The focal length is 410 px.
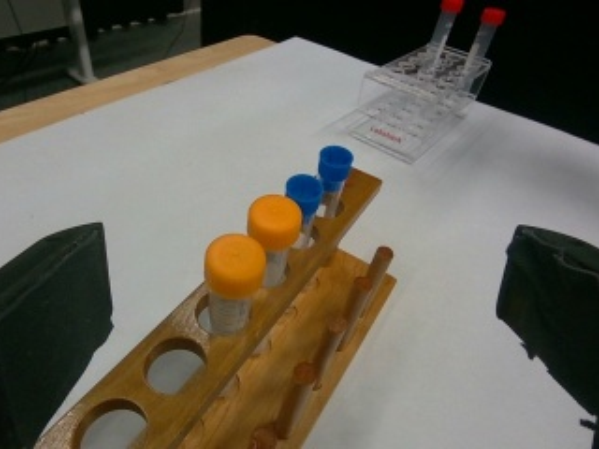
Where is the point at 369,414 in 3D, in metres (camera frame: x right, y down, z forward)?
(0.039, 0.107, 0.232)

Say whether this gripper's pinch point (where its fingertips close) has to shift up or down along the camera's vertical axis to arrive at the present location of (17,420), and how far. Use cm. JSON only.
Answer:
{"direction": "down", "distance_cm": 2.2}

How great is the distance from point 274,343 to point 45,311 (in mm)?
186

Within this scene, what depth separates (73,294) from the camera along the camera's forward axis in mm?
70

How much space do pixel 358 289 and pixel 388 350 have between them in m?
0.081

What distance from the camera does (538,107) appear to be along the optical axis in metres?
0.984

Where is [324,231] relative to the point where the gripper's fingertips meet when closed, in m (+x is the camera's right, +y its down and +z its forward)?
(0.013, -0.004, 0.098)

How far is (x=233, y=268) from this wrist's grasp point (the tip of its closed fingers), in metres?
0.030

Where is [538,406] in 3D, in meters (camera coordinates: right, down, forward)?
(0.141, 0.109, 0.252)

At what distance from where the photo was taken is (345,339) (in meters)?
0.232

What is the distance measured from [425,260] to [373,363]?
4.28 inches

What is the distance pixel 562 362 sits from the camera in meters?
0.076

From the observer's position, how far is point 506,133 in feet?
1.695

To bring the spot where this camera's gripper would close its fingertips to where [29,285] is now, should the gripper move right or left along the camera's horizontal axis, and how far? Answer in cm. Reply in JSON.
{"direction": "left", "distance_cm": 4.1}

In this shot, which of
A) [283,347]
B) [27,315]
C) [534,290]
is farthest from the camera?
[283,347]

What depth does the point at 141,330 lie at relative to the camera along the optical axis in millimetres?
246

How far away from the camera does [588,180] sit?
46.0 cm

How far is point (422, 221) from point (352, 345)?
16.0cm

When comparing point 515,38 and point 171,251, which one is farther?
point 515,38

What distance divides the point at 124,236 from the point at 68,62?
1964mm

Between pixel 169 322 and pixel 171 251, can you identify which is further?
pixel 171 251

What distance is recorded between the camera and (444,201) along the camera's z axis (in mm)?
395

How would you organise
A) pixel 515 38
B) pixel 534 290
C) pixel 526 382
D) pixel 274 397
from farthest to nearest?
pixel 515 38, pixel 526 382, pixel 274 397, pixel 534 290

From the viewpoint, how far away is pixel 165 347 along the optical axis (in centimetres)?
15.3

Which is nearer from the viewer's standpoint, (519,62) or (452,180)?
(452,180)

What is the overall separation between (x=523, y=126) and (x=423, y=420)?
442 millimetres

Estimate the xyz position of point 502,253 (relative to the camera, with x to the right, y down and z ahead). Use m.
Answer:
(0.168, 0.024, 0.352)
